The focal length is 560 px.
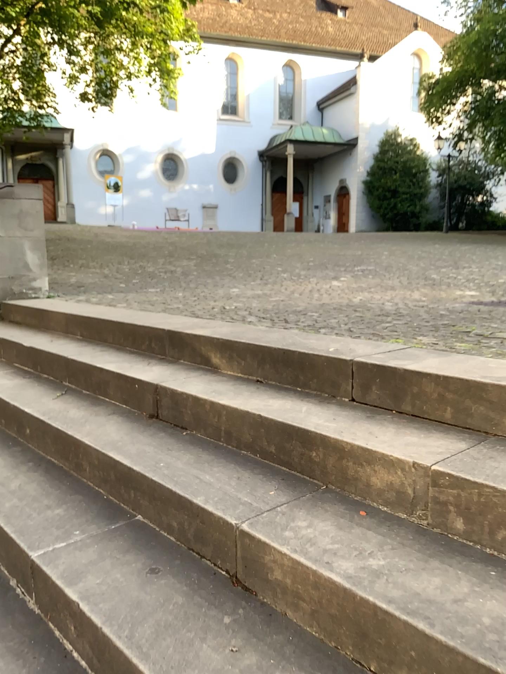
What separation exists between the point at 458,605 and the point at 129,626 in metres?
0.69

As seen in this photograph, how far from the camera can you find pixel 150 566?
1450 mm

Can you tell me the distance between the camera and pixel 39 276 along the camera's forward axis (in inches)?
183

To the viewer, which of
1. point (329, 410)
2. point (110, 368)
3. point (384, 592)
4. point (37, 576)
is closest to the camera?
point (384, 592)

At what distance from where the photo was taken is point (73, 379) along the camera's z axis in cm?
286

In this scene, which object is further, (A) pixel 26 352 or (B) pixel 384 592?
(A) pixel 26 352

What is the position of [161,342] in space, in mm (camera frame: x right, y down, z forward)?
(-463, 64, 2867)

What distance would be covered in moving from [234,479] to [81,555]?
1.50 ft

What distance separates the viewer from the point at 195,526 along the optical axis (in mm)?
1504

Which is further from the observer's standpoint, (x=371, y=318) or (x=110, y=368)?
(x=371, y=318)

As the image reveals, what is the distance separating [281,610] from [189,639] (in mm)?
211

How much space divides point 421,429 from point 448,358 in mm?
340

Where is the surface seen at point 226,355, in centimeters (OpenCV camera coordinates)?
(-11, 11, 243)

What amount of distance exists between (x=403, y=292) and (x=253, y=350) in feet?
8.54

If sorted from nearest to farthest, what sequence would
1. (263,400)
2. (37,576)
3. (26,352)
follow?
(37,576) < (263,400) < (26,352)

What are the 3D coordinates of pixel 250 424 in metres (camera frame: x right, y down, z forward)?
(-0.01, 0.30, 1.83)

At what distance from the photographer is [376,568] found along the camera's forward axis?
117 centimetres

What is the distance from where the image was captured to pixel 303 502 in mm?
1477

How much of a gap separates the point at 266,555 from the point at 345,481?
34 cm

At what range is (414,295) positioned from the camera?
4.47m

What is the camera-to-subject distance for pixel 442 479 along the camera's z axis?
1.31 meters

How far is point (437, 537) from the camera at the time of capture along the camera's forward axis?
131 centimetres
